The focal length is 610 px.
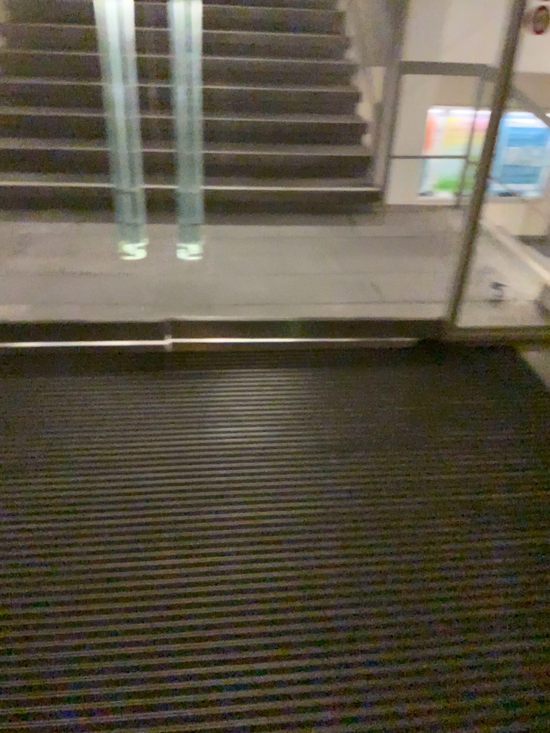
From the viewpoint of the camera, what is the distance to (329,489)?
1.96m

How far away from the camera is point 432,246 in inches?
149

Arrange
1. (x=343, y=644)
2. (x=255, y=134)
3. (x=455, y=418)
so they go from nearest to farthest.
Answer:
1. (x=343, y=644)
2. (x=455, y=418)
3. (x=255, y=134)

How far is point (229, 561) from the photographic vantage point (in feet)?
5.56

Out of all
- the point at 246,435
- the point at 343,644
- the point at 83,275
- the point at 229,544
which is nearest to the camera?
the point at 343,644

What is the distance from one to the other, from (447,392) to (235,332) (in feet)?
3.10

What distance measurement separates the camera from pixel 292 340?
2717 millimetres

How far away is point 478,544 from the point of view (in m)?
1.78

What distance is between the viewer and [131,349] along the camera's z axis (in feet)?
8.44

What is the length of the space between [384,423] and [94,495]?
1.04 m

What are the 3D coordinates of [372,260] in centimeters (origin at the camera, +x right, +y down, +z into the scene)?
(57, -57, 357)

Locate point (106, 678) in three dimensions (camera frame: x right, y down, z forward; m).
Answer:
(-0.38, 0.73, 1.40)

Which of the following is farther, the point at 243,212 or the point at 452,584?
the point at 243,212

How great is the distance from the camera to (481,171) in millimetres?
2469

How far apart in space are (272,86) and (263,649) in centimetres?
425

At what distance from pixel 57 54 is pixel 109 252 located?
76.6 inches

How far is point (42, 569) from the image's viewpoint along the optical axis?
1645 millimetres

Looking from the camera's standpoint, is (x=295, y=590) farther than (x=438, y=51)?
No

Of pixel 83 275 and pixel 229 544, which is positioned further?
pixel 83 275

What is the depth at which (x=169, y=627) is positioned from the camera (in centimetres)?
151

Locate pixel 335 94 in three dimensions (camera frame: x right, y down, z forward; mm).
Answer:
(472, -2034, 4727)

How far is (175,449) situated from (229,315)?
95cm

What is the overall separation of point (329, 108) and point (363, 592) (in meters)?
3.99
